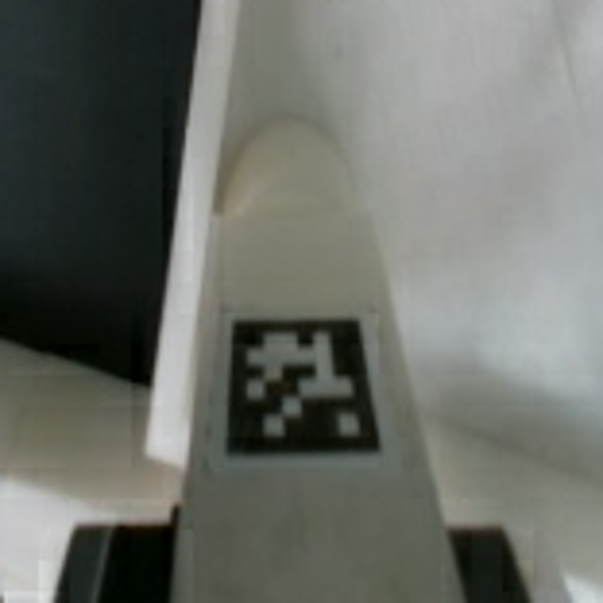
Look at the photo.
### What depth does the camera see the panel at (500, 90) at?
Seen from the camera, the panel at (500, 90) lies at a depth of 14.1 cm.

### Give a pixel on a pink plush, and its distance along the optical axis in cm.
This photo doesn't show any pink plush.

